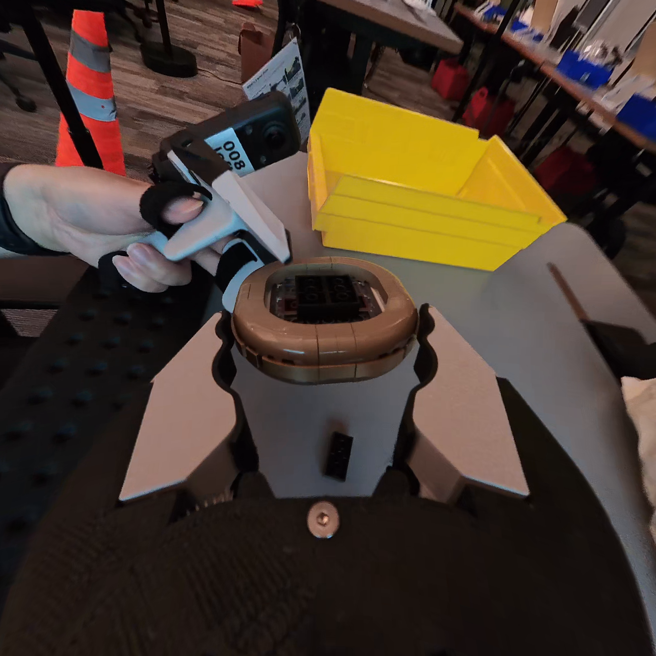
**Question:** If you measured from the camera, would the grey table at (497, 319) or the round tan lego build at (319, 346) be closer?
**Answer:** The round tan lego build

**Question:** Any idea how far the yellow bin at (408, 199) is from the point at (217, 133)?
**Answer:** 187 millimeters

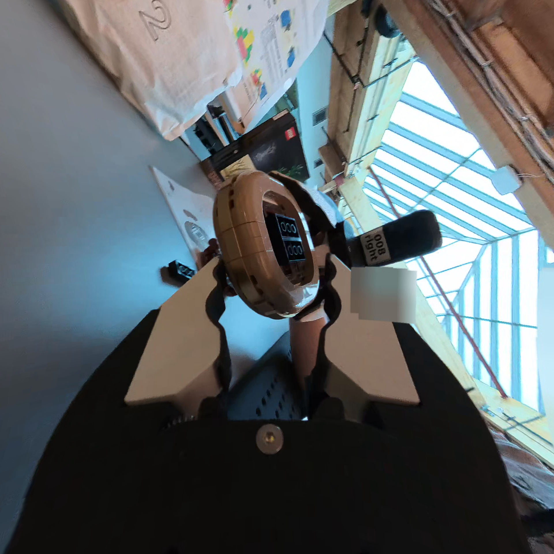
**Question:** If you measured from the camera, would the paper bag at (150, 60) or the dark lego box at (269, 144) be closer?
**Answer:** The paper bag

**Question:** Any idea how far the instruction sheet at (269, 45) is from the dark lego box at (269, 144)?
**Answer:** 180 millimeters

